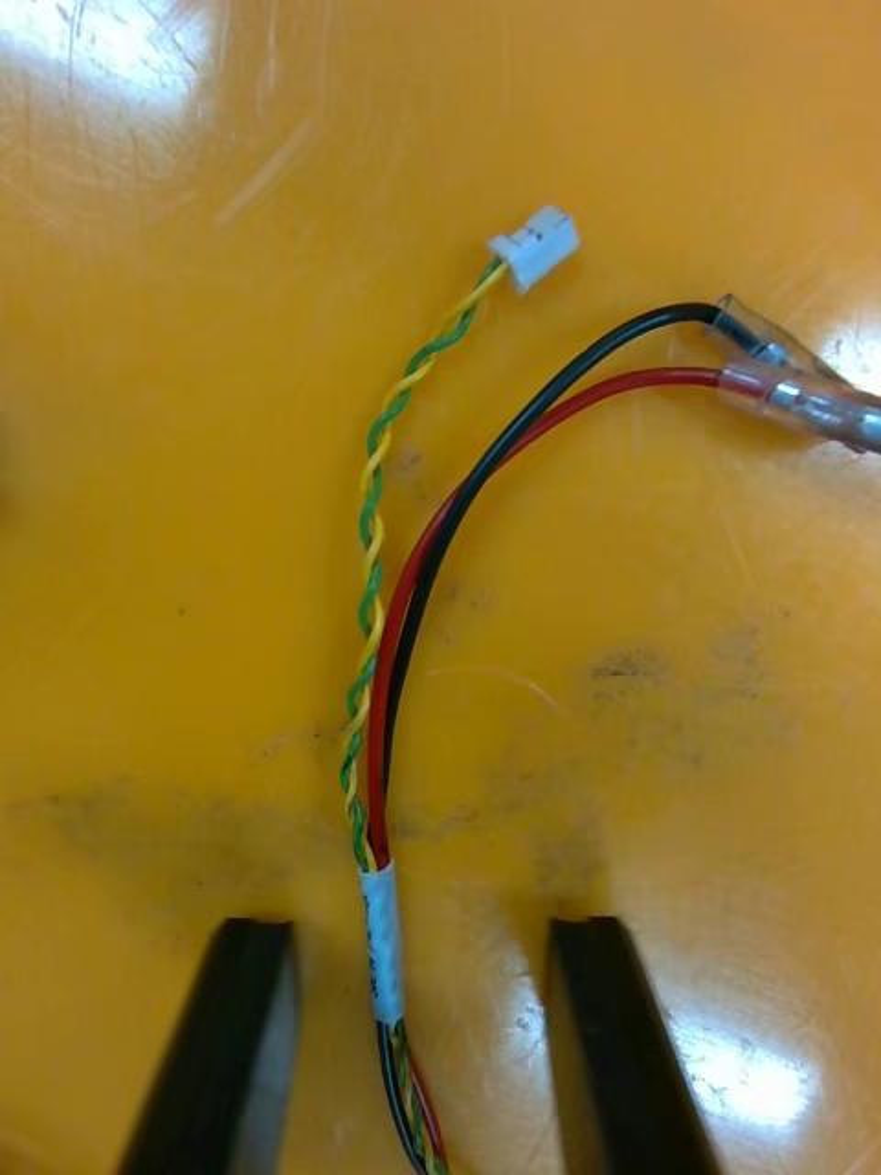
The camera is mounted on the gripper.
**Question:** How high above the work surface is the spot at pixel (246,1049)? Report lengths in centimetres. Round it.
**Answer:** 2 cm

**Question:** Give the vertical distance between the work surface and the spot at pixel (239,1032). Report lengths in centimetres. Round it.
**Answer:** 2 cm

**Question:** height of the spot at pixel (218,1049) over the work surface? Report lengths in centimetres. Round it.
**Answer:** 2 cm

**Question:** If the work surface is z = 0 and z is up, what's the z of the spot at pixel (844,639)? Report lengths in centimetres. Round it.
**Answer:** 0 cm

